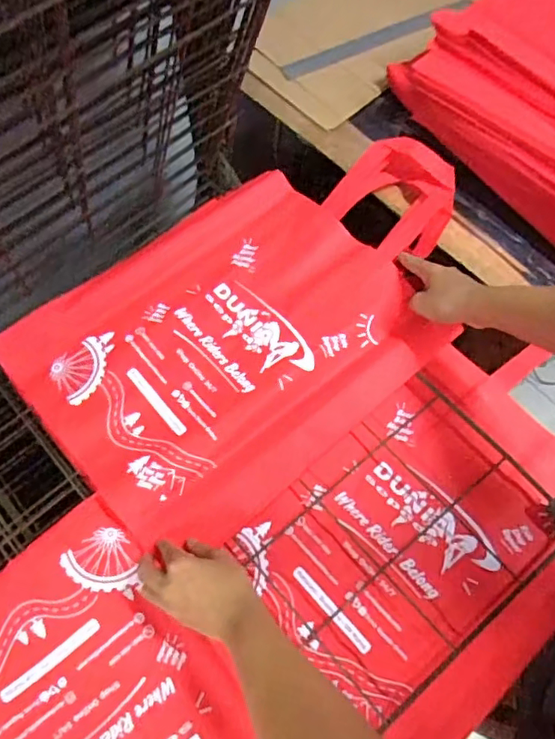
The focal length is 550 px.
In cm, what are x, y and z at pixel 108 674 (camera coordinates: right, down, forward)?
(-17.1, 31.2, 53.1)

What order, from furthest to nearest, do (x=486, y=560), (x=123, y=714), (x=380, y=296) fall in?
1. (x=380, y=296)
2. (x=486, y=560)
3. (x=123, y=714)

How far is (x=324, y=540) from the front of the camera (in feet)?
2.01

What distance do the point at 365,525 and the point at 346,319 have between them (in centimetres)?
24.6

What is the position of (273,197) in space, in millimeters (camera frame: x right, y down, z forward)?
(-7, -225, 758)

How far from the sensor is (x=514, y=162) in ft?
2.23

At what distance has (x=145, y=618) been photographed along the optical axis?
548mm

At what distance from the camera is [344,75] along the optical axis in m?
0.84

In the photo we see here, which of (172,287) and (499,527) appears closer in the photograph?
(499,527)

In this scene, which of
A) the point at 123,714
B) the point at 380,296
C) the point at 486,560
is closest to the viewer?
the point at 123,714

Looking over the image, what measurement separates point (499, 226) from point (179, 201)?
0.43 meters

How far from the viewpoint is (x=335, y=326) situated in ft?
2.21

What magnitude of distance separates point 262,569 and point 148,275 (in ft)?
1.30

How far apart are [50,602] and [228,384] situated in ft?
1.00

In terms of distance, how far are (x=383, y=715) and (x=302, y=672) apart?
0.21 metres

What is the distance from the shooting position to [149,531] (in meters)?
0.59

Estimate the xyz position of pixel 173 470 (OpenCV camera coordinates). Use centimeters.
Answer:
(-11.7, 11.6, 60.2)

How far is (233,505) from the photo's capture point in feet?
2.00

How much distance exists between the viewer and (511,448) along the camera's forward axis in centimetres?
67.2

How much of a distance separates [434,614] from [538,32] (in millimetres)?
726

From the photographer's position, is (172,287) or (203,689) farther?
(172,287)

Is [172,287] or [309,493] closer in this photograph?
[309,493]

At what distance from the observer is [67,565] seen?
1.855 ft
